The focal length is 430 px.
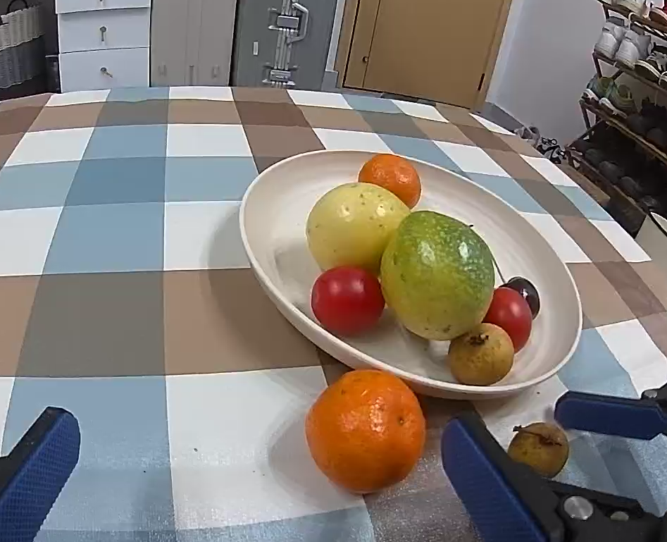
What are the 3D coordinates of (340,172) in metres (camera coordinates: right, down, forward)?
(0.006, -0.067, 0.289)

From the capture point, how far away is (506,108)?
2.274 meters

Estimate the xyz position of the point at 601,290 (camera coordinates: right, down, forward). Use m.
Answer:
(0.211, 0.013, 0.291)

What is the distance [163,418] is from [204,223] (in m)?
0.129

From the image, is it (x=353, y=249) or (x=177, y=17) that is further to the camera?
(x=177, y=17)

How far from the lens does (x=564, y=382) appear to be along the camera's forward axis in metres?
0.209

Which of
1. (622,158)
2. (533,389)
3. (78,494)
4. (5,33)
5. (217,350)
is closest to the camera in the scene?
(78,494)

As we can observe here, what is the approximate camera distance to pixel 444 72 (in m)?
2.192

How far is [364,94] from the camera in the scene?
6.986 ft

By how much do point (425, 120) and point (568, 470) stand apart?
41.4 cm

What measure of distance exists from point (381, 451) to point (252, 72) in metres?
1.575

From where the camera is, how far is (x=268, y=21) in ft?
4.400

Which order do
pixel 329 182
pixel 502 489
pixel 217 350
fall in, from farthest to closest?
pixel 329 182 → pixel 217 350 → pixel 502 489

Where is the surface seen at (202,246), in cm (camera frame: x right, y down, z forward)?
(-7.1, -1.4, 22.7)

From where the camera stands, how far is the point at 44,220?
216mm

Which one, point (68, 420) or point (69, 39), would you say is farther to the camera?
point (69, 39)

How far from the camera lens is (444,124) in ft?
1.599

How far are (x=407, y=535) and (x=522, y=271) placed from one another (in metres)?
0.188

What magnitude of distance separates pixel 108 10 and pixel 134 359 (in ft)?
4.983

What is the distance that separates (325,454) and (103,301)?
0.126 meters

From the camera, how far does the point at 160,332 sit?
177 millimetres

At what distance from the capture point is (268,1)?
129.1 cm

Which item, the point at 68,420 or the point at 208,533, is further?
the point at 208,533
